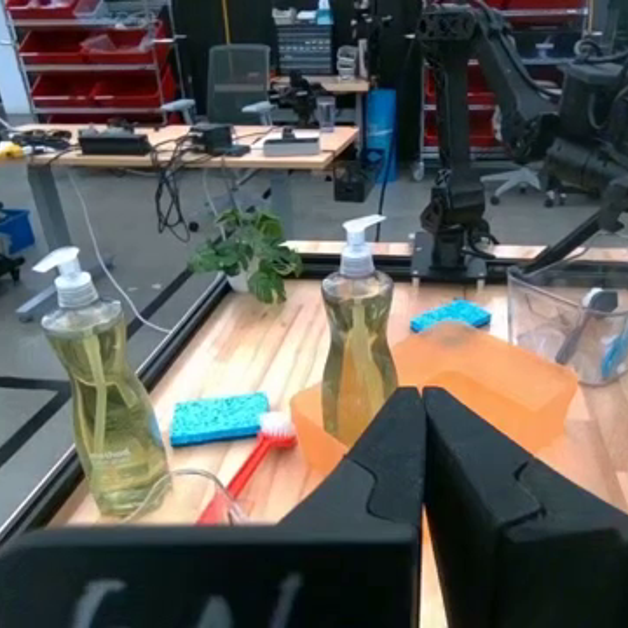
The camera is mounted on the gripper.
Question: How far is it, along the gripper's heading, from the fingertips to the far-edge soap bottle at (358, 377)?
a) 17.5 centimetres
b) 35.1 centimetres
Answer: b

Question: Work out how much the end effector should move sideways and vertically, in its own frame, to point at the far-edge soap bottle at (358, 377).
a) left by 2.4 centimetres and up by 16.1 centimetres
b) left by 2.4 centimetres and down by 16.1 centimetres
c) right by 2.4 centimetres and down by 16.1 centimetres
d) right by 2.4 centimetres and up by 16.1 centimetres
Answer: b

